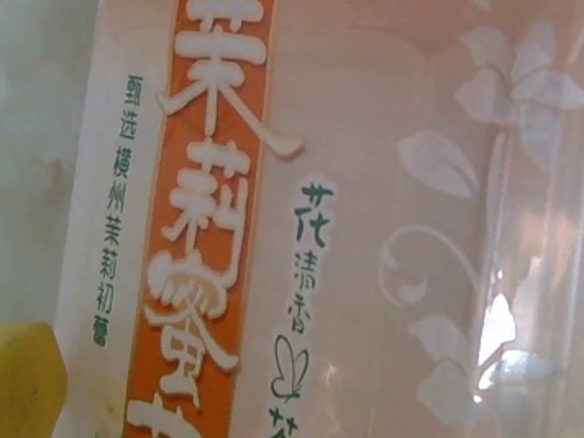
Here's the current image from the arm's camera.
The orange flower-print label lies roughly 4 cm from the fingertips.
